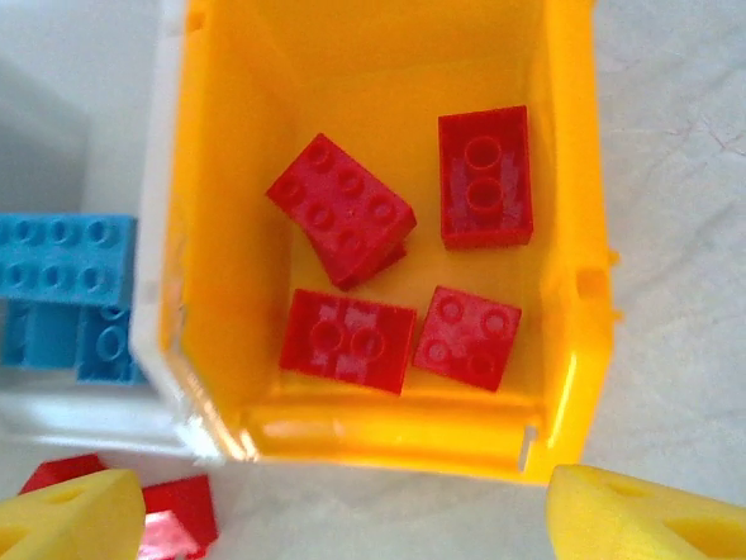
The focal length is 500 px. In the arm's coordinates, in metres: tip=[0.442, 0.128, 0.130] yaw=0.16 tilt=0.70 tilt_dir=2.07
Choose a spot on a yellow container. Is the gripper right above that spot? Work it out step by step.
Yellow container: pixel (569, 254)
Going straight down, the gripper lands at: (404, 454)
Gap right in the image ≈ 0.049 m
Gap up in the image ≈ 0.052 m
Image right, in the arm's axes = (cos(yaw), sin(yaw)) = (cos(0.16), sin(0.16)) = (0.987, 0.159)
Image up, in the arm's axes = (-sin(yaw), cos(yaw)) = (-0.159, 0.987)
Move = gap right · image right + gap up · image up = 0.049 · (0.987, 0.159) + 0.052 · (-0.159, 0.987) = (0.040, 0.059) m
New position = tip + move = (0.442, 0.128) + (0.040, 0.059) = (0.482, 0.187) m
Distance to move = √(0.040² + 0.059²) = 0.071 m
Lined up (within 0.02 m)? 0.071 ≥ 0.02, so no
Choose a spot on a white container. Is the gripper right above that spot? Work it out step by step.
White container: pixel (37, 412)
Going straight down, the gripper lands at: (404, 454)
Gap right in the image ≈ -0.148 m
Gap up in the image ≈ 0.014 m
Image right, in the arm's axes = (cos(yaw), sin(yaw)) = (cos(0.16), sin(0.16)) = (0.987, 0.159)
Image up, in the arm's axes = (-sin(yaw), cos(yaw)) = (-0.159, 0.987)
Move = gap right · image right + gap up · image up = -0.148 · (0.987, 0.159) + 0.014 · (-0.159, 0.987) = (-0.148, -0.010) m
New position = tip + move = (0.442, 0.128) + (-0.148, -0.010) = (0.294, 0.118) m
Distance to move = √((-0.148)² + (-0.010)²) = 0.148 m
Lined up (within 0.02 m)? 0.148 ≥ 0.02, so no
